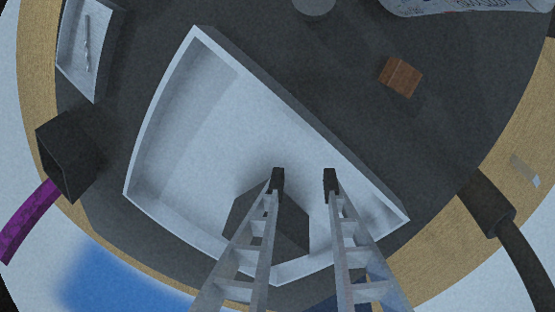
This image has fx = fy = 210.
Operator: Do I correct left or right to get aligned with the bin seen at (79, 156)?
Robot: left
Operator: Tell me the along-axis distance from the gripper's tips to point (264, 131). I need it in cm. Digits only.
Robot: 6.7
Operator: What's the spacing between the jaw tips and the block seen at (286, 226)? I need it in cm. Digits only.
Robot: 8.7
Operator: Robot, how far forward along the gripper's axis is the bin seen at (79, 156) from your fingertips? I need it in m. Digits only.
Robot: 0.031
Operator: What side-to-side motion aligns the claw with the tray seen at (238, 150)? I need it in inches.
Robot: 2.6 to the left
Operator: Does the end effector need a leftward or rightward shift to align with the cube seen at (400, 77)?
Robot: right
